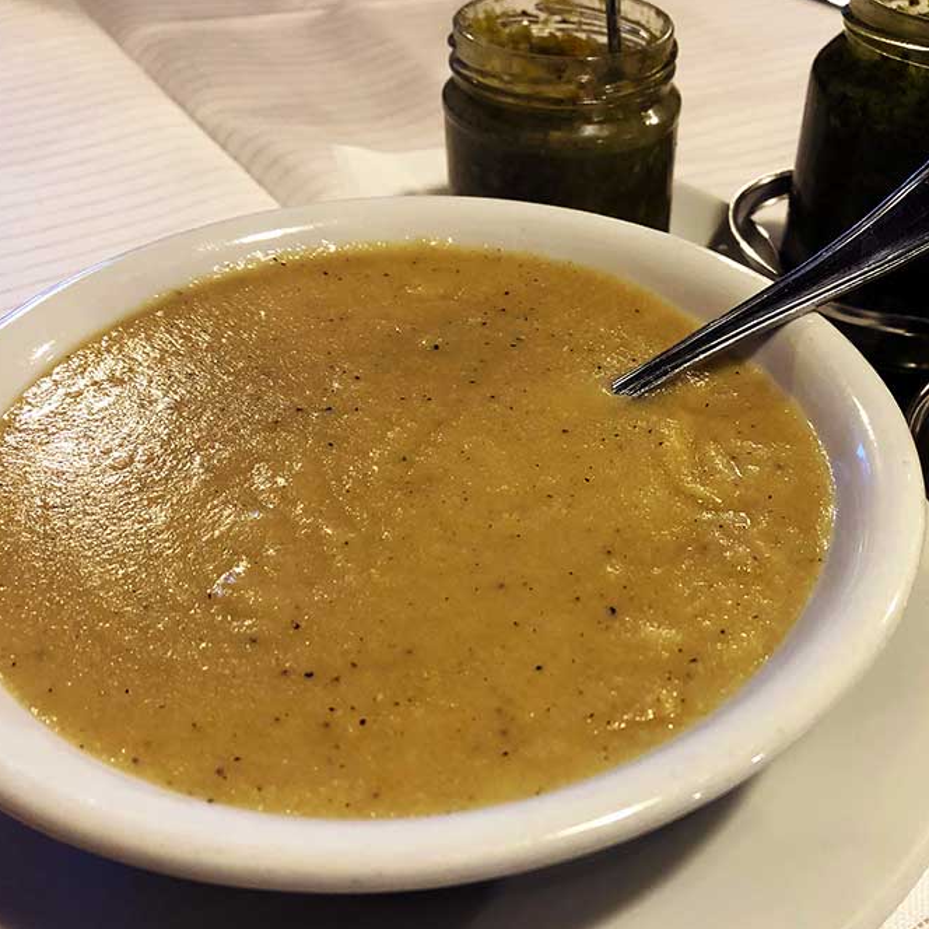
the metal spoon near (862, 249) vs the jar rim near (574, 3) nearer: The metal spoon
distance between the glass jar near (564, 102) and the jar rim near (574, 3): 61 millimeters
